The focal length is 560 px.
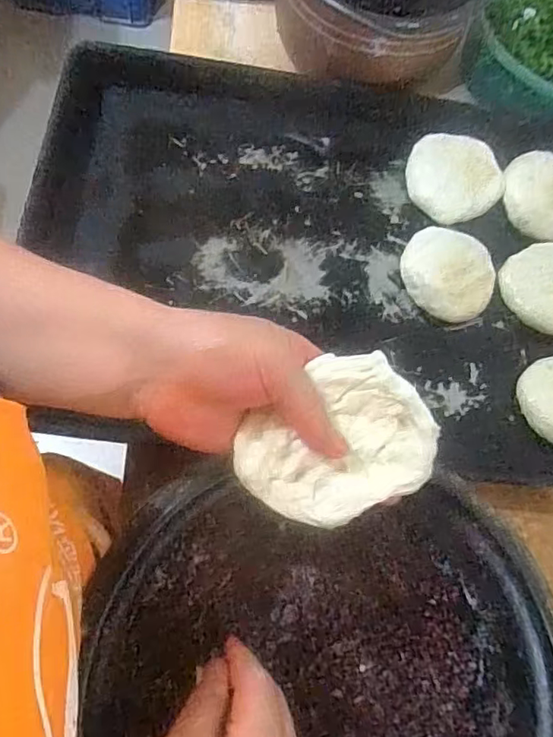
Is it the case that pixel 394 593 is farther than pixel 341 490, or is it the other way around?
pixel 394 593

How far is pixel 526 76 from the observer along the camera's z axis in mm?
612

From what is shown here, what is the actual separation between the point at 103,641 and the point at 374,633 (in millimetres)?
210

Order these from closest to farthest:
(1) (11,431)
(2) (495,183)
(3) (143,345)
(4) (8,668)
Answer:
(4) (8,668) → (1) (11,431) → (3) (143,345) → (2) (495,183)

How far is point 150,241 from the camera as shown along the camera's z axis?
0.541 m

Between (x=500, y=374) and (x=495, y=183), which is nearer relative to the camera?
(x=500, y=374)

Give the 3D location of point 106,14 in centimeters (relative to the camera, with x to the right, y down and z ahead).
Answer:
(-56.1, -117.1, 186.1)

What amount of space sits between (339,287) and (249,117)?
0.209 m

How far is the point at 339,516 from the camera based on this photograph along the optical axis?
0.300 metres

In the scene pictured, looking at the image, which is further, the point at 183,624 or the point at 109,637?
the point at 183,624

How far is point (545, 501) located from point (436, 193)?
325 mm

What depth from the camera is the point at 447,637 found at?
1.385 ft

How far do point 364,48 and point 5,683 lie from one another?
595mm

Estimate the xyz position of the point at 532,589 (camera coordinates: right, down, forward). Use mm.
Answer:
(159, 137, 350)

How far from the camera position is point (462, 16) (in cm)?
56.8

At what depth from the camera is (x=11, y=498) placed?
21.5 cm

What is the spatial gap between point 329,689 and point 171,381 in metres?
0.277

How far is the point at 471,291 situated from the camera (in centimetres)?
54.9

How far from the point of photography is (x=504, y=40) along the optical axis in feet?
1.986

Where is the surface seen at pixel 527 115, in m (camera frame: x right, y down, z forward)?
(0.276, -0.279, 0.620)

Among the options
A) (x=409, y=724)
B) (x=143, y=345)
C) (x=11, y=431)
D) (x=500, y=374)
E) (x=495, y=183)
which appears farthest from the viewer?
(x=495, y=183)

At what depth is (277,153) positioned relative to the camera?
598 mm

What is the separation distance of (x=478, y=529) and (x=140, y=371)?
0.777 feet
